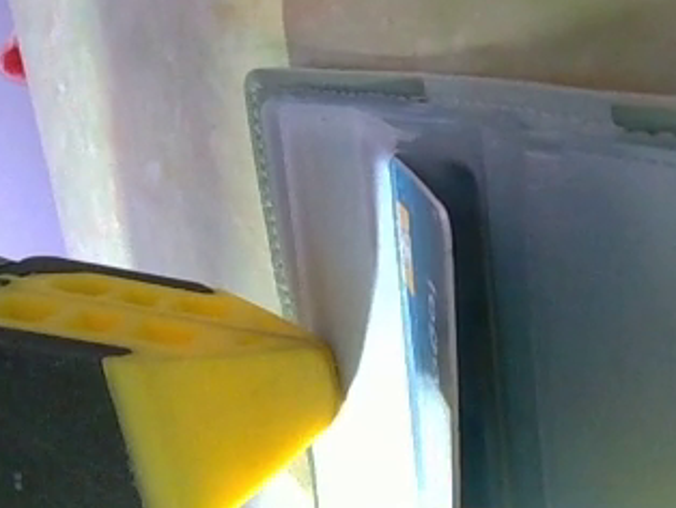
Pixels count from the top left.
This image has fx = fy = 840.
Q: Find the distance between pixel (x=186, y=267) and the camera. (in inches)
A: 11.2 in
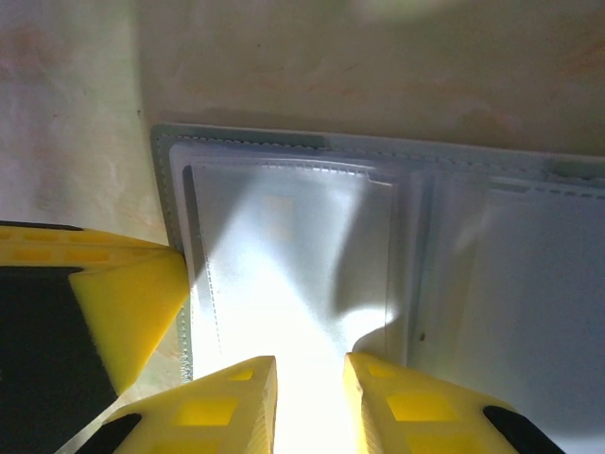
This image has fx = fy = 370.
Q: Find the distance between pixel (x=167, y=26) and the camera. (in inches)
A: 3.9 in
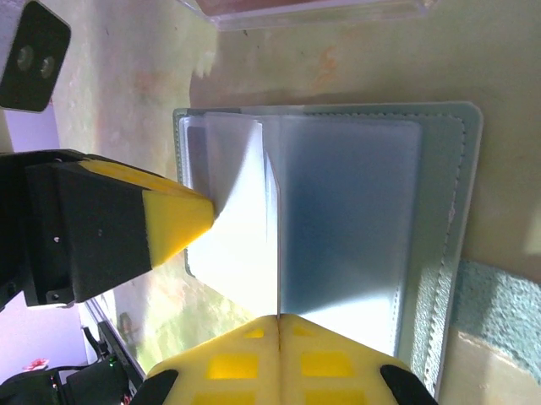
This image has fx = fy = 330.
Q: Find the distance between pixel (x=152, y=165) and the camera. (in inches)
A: 9.8 in
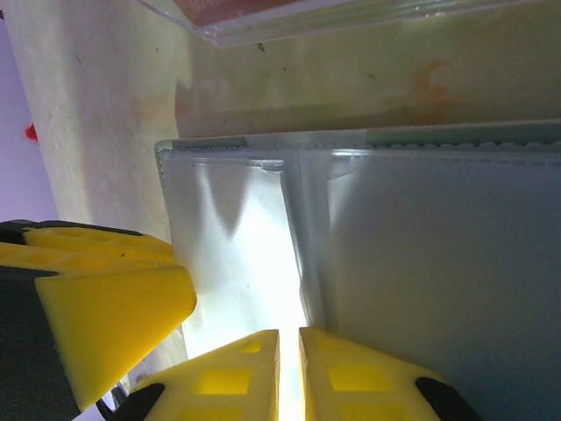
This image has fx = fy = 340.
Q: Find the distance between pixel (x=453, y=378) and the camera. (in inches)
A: 2.6 in
